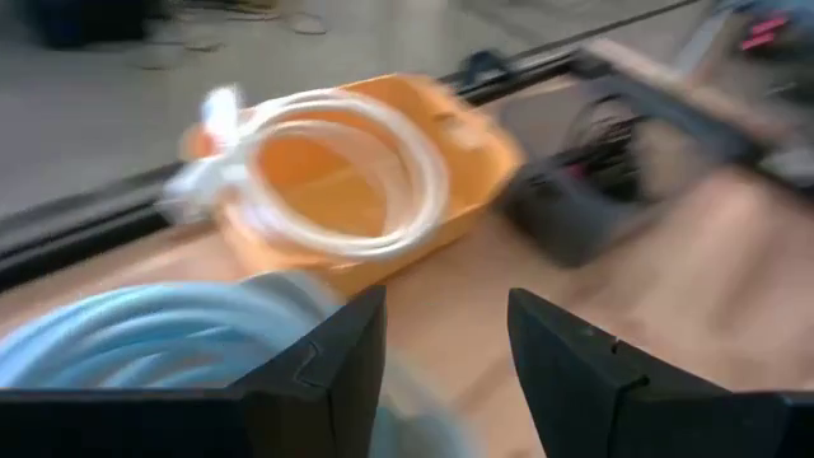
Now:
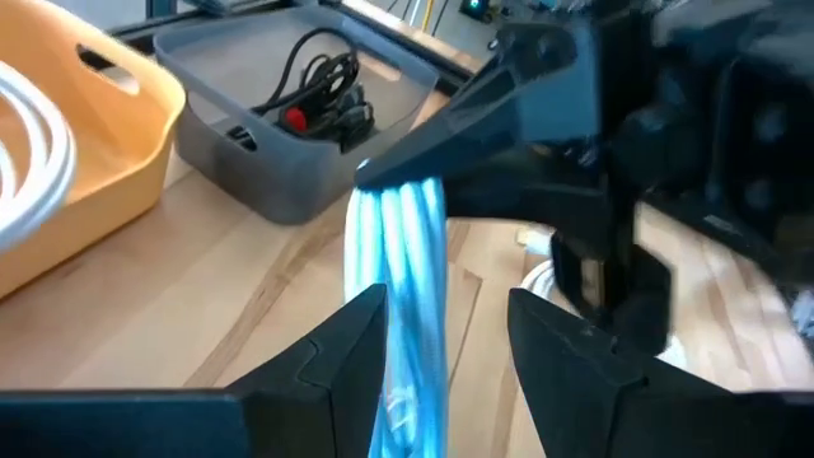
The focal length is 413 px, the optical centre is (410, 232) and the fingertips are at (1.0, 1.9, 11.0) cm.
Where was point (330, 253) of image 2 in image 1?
[599, 302]
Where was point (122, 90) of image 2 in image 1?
[462, 149]
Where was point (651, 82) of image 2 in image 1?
out of view
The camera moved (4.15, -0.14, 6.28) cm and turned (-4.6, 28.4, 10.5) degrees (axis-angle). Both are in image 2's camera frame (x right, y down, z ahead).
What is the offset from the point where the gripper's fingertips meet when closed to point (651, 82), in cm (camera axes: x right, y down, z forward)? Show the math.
Match in image 1: out of view, so can't triangulate
Estimated depth ≈ 12.4 cm
Right of the camera = (x − centre x) × depth ÷ focal length = (651 − 410) × 12.4 ÷ 413 = 7.2 cm
Down from the camera = (y − centre y) × depth ÷ focal length = (82 − 232) × 12.4 ÷ 413 = -4.5 cm
Offset = (right, down, depth) − fingertips = (7.2, -4.5, 12.4) − (1.0, 1.9, 11.0) = (6.2, -6.4, 1.4) cm
Between the fingers? no
